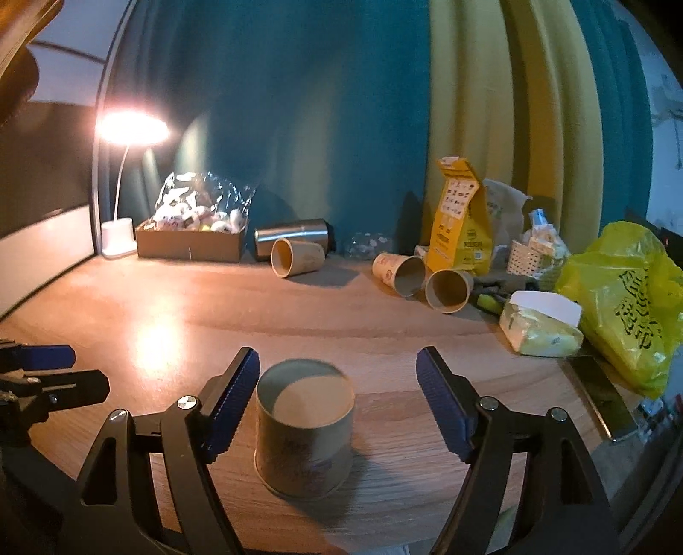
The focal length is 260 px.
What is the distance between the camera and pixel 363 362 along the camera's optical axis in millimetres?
278

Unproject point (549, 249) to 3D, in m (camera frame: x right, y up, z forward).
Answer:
(0.366, 0.055, 0.348)

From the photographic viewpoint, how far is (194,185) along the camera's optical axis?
0.502m

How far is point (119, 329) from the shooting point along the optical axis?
24.8 cm

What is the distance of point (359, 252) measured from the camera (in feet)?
1.949

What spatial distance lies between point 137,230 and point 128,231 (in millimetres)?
92

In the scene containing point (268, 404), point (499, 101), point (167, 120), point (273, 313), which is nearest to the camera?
point (268, 404)

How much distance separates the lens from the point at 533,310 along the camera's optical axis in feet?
0.962

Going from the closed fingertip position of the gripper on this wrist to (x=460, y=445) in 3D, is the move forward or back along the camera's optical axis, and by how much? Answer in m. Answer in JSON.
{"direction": "back", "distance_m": 0.064}

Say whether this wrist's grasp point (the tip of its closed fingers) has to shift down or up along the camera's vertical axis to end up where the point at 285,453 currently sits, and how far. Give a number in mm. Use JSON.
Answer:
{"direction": "down", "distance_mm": 54}

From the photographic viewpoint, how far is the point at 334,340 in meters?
0.313

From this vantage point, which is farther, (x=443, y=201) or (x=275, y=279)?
(x=443, y=201)

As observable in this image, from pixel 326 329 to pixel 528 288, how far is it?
33.1cm

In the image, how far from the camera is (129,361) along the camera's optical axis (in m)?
0.208

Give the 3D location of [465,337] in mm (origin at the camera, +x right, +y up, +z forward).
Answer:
(176, -80, 333)

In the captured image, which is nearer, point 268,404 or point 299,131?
point 268,404

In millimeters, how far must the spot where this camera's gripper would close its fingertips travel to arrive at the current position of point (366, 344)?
189

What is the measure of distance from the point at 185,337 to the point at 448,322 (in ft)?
1.189

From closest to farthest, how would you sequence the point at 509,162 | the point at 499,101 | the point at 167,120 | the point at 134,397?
the point at 134,397 → the point at 167,120 → the point at 499,101 → the point at 509,162

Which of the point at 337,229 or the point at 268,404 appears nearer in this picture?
the point at 268,404

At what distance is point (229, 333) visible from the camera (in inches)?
11.61

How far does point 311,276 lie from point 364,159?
0.303 metres

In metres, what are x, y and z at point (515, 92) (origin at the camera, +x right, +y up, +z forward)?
(0.483, 0.514, 0.456)

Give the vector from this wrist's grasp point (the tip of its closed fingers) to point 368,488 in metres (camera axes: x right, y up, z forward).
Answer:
(0.019, -0.108, 0.012)

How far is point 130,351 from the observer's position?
221mm

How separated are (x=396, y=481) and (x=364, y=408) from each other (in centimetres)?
7.8

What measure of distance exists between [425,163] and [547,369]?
1.772ft
